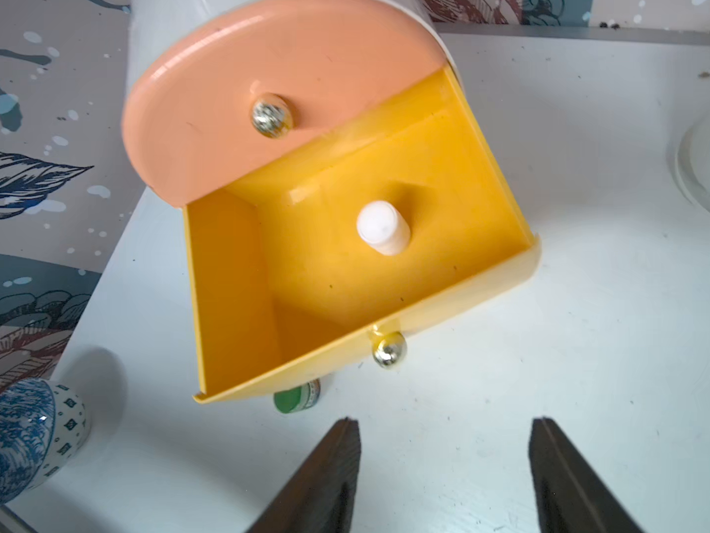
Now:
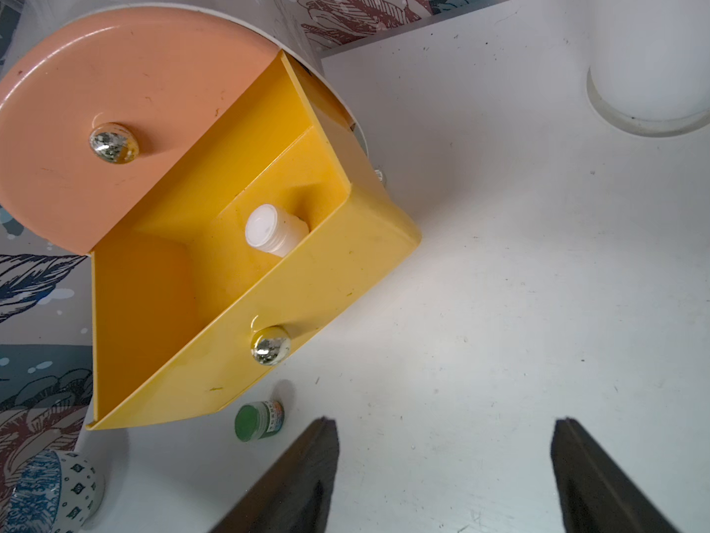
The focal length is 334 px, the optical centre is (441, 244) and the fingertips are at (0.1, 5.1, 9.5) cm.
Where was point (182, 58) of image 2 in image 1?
[366, 50]
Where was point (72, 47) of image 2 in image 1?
[279, 17]
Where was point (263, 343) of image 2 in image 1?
[387, 348]
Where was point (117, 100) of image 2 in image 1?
[290, 75]
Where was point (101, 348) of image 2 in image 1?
[201, 318]
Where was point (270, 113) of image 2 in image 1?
[400, 108]
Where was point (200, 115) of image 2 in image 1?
[353, 103]
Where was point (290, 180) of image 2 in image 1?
[390, 171]
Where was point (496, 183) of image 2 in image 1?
[570, 217]
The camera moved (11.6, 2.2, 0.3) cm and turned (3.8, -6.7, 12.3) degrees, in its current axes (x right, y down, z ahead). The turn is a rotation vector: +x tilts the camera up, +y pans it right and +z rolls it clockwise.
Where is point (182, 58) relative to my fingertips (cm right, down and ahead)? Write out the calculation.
In image 1: (366, 50)
Lens distortion: small
Corrected for the turn = (366, 50) rotated by (-3.8, 6.7, -12.3) degrees = (373, 98)
Parallax in x = 373 - 182 = 191 px
Pixels from centre = 373 - 441 = -68 px
Depth = (focal length · move right - pixels from centre · move ahead) / parallax = (334 · 11.6 - (-68) · 0.3) / 191 = (3874.4 - (-20.4)) / 191 = 3894.8 / 191 = 20.4 cm
Right of the camera ≈ -15.9 cm
Down from the camera ≈ -10.6 cm
From the fingertips = (right, down, depth) - fingertips = (-15.9, -10.6, 20.4) - (0.1, 5.1, 9.5) = (-16.0, -15.7, 10.9) cm
Between the fingers? no
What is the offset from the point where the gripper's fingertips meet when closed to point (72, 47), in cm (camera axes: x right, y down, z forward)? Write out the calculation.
In image 1: (279, 17)
Lens distortion: small
Corrected for the turn = (279, 17) rotated by (-3.8, 6.7, -12.3) degrees = (292, 90)
Parallax in x = 292 - 72 = 220 px
Pixels from centre = 292 - 441 = -149 px
Depth = (focal length · move right - pixels from centre · move ahead) / parallax = (334 · 11.6 - (-149) · 0.3) / 220 = (3874.4 - (-44.7)) / 220 = 3919.1 / 220 = 17.8 cm
Right of the camera ≈ -19.8 cm
Down from the camera ≈ -9.8 cm
From the fingertips = (right, down, depth) - fingertips = (-19.8, -9.8, 17.8) - (0.1, 5.1, 9.5) = (-19.9, -14.9, 8.3) cm
Between the fingers? no
